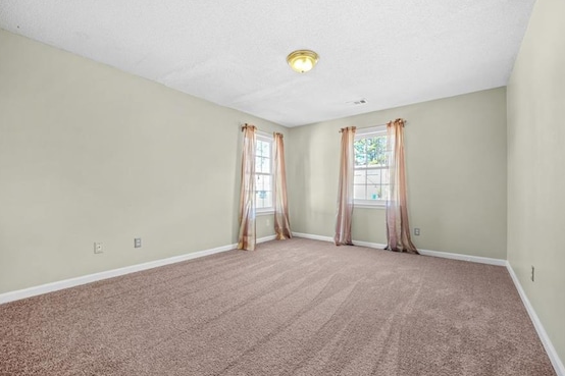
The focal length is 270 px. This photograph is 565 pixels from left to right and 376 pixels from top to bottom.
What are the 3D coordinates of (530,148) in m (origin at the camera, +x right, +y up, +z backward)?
(2.02, 0.32, -2.15)

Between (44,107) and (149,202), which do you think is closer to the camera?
(44,107)

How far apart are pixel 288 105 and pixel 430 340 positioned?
12.1 ft

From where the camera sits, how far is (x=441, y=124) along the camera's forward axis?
4.08 metres

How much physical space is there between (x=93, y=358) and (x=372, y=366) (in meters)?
1.67

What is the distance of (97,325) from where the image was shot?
79.8 inches

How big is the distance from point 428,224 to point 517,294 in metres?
1.68

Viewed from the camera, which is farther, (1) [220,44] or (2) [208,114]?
(2) [208,114]

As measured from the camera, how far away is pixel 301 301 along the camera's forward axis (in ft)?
8.06

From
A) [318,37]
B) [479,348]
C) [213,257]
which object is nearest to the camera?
[479,348]

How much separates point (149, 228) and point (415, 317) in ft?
10.2

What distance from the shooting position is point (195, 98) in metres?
4.05

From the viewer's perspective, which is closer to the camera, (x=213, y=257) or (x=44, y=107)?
(x=44, y=107)

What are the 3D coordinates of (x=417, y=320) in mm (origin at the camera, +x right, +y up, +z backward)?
(1054, -1032, -2074)

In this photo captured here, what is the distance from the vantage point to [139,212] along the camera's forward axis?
3.37 meters

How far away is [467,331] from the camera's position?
6.25ft

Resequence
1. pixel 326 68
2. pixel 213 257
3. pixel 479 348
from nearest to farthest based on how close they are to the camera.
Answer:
pixel 479 348 → pixel 326 68 → pixel 213 257

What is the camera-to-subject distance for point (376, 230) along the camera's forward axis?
15.3ft

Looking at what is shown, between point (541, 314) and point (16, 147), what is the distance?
4490mm

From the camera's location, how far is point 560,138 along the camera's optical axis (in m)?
1.51

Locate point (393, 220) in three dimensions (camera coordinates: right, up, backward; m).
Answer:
(1.80, -0.53, -4.33)

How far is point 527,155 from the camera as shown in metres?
2.25

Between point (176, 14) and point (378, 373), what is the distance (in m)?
2.91
